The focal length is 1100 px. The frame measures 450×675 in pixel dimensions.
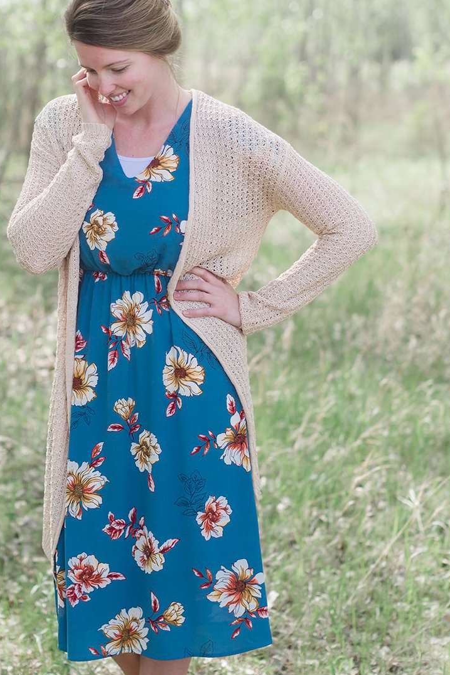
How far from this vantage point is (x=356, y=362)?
6270 mm

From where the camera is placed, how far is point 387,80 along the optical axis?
3442 cm

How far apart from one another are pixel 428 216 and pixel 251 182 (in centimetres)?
902

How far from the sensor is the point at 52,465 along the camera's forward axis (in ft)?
9.79

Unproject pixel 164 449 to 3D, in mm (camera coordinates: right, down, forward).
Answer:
(-156, 286, 2879)

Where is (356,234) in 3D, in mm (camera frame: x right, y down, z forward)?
(351, -278, 2979)

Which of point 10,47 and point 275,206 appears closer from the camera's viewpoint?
point 275,206

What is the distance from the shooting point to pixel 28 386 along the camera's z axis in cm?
615

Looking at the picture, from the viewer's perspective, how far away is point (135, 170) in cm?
285

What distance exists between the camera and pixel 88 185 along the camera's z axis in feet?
9.11

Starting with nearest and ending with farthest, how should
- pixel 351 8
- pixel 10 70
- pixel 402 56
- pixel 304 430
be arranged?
pixel 304 430
pixel 10 70
pixel 351 8
pixel 402 56

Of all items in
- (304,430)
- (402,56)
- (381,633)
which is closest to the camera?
(381,633)

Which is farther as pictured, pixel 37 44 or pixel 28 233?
pixel 37 44

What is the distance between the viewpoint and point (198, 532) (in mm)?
2923

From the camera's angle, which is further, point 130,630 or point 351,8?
point 351,8

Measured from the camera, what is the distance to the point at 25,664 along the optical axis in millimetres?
3859

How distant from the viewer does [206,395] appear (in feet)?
9.49

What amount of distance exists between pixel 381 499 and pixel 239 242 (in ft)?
7.81

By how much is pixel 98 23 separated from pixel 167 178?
444mm

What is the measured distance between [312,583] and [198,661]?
0.56 metres

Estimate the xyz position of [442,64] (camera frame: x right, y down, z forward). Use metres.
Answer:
(4.44, -5.58, 22.45)

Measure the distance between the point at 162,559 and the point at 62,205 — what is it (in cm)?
95

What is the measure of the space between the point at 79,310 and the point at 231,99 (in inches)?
733
